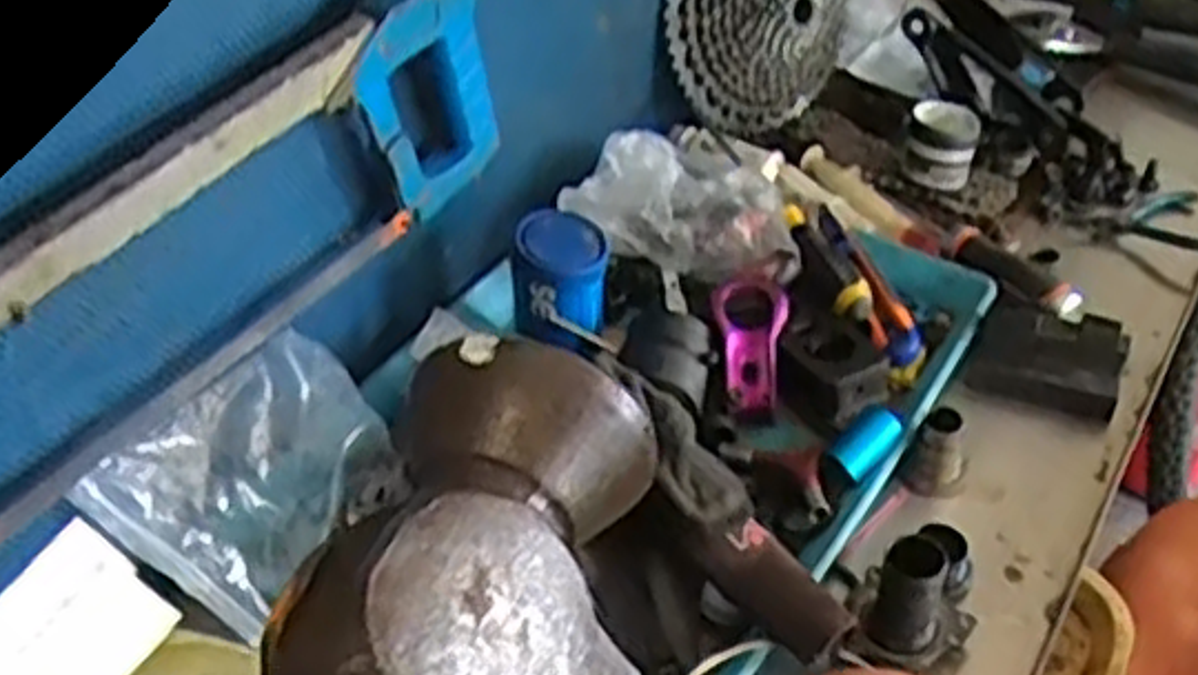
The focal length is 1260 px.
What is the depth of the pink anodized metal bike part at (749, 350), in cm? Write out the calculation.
Edges: (749, 277), (749, 423)
True size ~ 9.2 cm
Size in pixels = 423 - 277 = 146 px
Distance = focal length * true size / size in pixels = 1260 * 9.2 / 146 = 79.4 cm
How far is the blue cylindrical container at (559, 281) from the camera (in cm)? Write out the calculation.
Edges: (559, 209), (559, 347)
True size ~ 8.3 cm
Size in pixels = 347 - 209 = 138 px
Distance = focal length * true size / size in pixels = 1260 * 8.3 / 138 = 75.8 cm
